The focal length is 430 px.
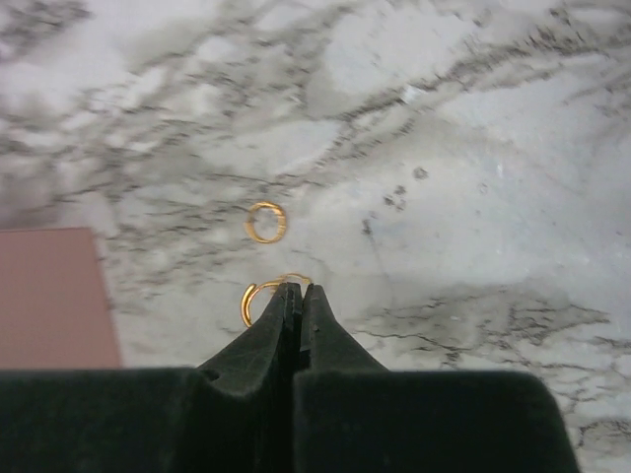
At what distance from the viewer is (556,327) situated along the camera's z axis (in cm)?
18.5

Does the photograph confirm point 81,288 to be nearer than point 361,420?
No

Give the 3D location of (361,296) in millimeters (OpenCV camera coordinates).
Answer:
(22, 29, 209)

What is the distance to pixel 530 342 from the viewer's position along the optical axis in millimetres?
189

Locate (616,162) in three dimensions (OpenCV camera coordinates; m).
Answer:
(0.126, -0.031, 0.175)

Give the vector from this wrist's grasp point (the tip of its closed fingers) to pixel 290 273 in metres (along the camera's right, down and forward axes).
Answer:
(-0.009, -0.001, 0.070)

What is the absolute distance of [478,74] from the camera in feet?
0.619

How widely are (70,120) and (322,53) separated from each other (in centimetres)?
15.7

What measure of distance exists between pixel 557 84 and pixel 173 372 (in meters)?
0.201

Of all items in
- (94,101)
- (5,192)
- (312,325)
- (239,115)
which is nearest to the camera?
(312,325)

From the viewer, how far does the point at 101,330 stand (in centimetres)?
24.3

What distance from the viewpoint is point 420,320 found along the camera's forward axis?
7.94 inches

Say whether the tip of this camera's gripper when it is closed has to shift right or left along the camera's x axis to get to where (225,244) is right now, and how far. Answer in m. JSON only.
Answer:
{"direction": "left", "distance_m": 0.044}

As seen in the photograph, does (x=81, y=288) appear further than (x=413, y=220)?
Yes

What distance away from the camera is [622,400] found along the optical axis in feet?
0.589

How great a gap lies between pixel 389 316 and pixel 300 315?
0.346 ft

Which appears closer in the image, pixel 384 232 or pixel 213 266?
pixel 384 232

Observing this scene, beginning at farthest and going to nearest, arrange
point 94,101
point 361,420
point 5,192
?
point 5,192
point 94,101
point 361,420

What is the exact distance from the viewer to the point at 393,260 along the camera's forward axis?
0.204 metres

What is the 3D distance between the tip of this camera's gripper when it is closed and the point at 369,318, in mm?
70

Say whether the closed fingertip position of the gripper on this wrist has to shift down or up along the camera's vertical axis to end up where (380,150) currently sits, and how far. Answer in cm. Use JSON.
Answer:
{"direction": "up", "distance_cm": 6.1}

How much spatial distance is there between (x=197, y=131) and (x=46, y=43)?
116 mm

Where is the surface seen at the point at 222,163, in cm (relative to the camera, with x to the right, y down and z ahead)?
(-4.9, -3.9, 22.7)

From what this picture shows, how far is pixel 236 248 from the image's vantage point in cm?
22.7

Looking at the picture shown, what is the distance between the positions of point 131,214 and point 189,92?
0.076m

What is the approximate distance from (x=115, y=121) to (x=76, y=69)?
4.2 centimetres

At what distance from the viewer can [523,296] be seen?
188mm
